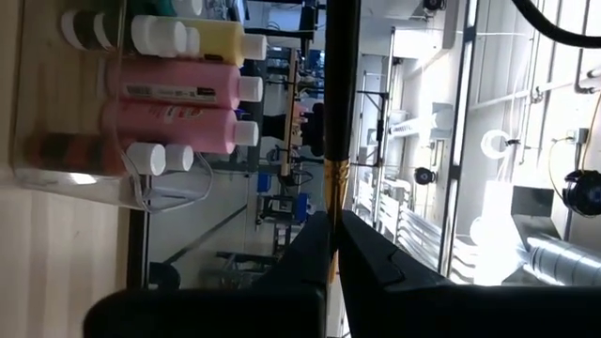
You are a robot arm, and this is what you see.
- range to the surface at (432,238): 2.2 m.
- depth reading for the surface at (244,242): 5.0 m.
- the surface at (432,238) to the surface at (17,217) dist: 2.3 m.
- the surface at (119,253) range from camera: 0.4 m.
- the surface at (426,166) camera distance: 2.4 m.
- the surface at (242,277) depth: 3.3 m.
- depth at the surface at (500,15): 2.0 m.
